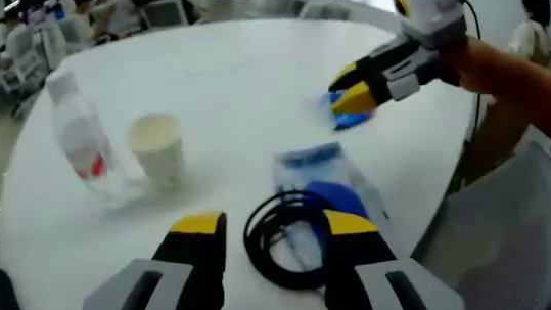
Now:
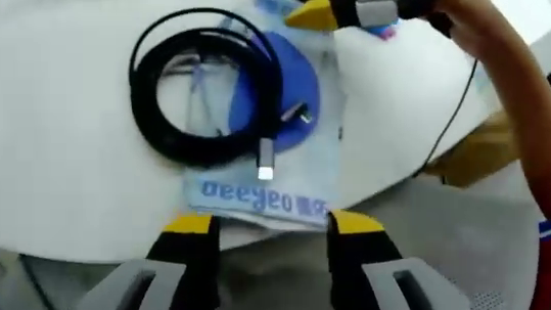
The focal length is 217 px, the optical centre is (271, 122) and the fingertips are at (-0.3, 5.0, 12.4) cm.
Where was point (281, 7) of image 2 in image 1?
[306, 158]
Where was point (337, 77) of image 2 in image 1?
[365, 182]
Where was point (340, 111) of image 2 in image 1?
[378, 201]
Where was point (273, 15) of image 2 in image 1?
[303, 168]
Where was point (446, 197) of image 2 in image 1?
[474, 194]
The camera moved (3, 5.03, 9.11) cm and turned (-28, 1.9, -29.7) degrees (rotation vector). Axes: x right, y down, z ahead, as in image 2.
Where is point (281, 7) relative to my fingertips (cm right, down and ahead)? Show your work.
Same point in image 1: (306, 158)
Lens distortion: too large to triangulate
Estimated depth ≈ 19.6 cm
Right of the camera ≈ 1.0 cm
Down from the camera ≈ -11.4 cm
Offset = (right, down, depth) − fingertips = (1.0, -11.4, 19.6) − (-0.3, 5.0, 12.4) = (1.3, -16.4, 7.2) cm
Would the fingertips close on that exact spot? no
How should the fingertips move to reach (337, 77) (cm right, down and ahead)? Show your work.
Same point in image 1: (365, 182)
Lens distortion: too large to triangulate
Estimated depth ≈ 20.7 cm
Right of the camera ≈ 6.7 cm
Down from the camera ≈ -4.5 cm
Offset = (right, down, depth) − fingertips = (6.7, -4.5, 20.7) − (-0.3, 5.0, 12.4) = (7.0, -9.5, 8.3) cm
Would the fingertips close on that exact spot? no
